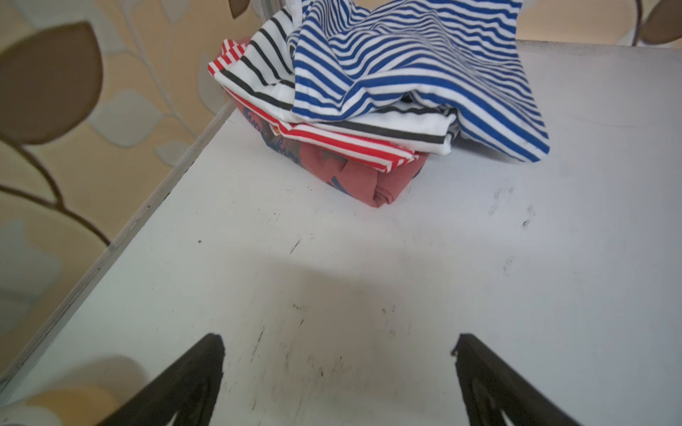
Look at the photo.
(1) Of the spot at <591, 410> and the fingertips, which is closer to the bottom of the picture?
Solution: the spot at <591, 410>
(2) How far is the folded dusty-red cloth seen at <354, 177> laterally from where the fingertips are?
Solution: 11 millimeters right
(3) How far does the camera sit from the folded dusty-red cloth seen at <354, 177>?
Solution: 191 millimeters
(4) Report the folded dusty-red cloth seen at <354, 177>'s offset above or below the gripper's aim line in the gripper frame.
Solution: 25 millimeters up
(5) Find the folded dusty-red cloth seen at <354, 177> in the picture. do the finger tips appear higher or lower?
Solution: lower
